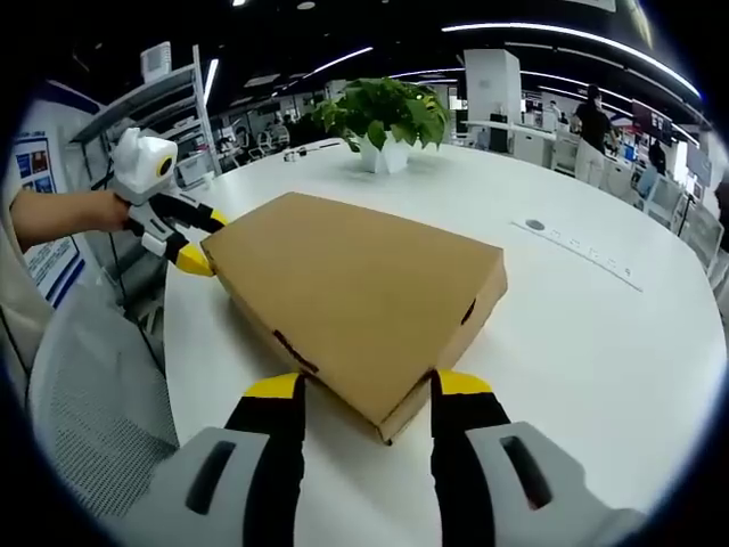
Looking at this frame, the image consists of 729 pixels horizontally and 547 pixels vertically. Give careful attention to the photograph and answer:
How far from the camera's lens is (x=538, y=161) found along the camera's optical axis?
81.70 inches

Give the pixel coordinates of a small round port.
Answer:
[537, 225]

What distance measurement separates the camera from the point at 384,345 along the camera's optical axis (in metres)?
0.11

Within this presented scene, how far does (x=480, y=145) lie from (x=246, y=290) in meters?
4.64

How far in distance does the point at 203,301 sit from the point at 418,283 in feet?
1.07

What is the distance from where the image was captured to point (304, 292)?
15.2cm

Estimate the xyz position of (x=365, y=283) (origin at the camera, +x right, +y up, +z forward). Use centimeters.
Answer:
(0.0, -0.8, 15.0)

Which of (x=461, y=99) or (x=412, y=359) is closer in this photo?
(x=412, y=359)

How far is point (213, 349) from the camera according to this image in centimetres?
23.3

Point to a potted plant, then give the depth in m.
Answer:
(384, 116), 0.520 m

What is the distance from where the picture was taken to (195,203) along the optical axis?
0.839ft

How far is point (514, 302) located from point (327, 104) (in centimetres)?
66.9

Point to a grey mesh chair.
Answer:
[97,399]

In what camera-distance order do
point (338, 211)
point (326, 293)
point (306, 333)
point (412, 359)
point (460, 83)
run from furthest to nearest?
point (460, 83) > point (338, 211) > point (326, 293) > point (306, 333) > point (412, 359)

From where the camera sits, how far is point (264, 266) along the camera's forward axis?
0.602ft

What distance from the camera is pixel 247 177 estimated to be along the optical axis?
3.224ft

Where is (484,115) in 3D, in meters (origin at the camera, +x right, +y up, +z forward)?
(2.583, 3.343, 3.954)

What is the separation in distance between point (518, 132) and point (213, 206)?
3105 millimetres

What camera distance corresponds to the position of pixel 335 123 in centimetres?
56.8

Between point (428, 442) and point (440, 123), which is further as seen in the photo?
point (440, 123)
